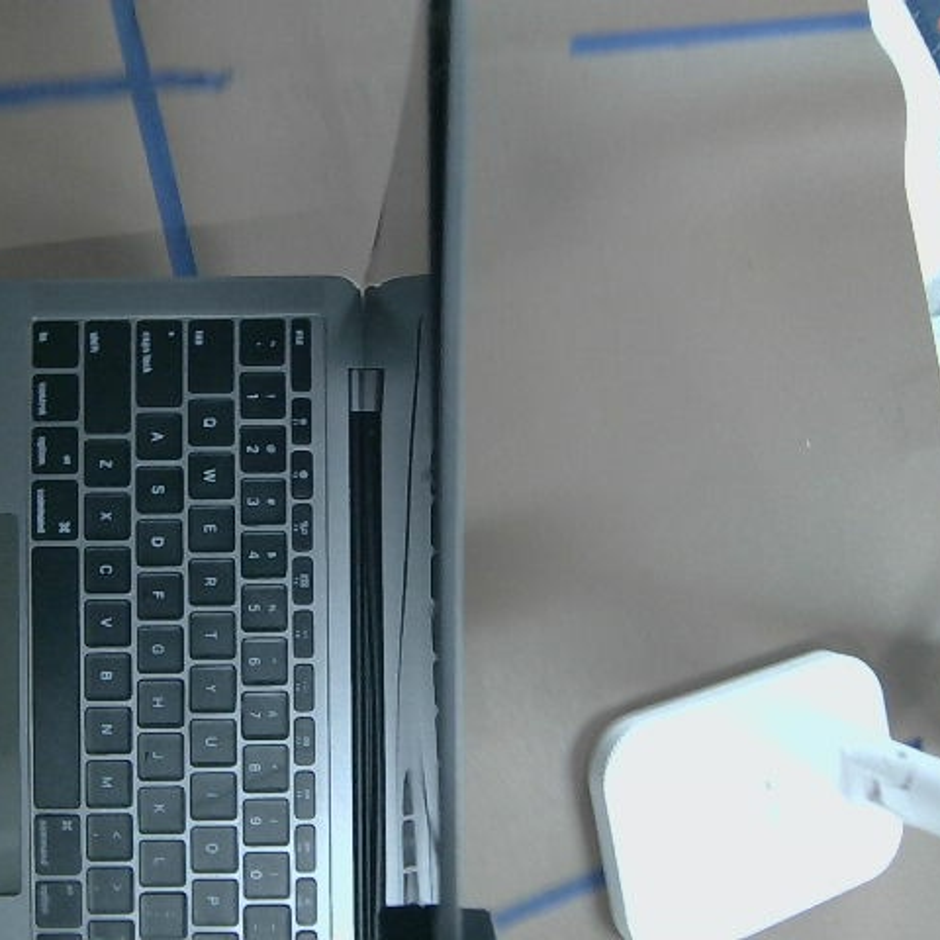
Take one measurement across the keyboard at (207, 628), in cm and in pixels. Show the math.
Physical size: about 9.9 cm
Opposite edges: (32, 630), (322, 628)
Apparent size = sqrt((322 - 32)^2 + (630 - 628)^2) = 290 px
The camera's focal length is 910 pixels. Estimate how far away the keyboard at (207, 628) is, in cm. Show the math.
Depth = focal length * physical size / apparent size = 910 * 9.9 / 290 = 31.1 cm
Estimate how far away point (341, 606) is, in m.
0.312
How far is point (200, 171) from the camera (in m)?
0.382
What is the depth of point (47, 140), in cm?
36.3
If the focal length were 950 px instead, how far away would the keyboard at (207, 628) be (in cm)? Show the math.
Depth = focal length * physical size / apparent size = 950 * 9.9 / 290 = 32.4 cm
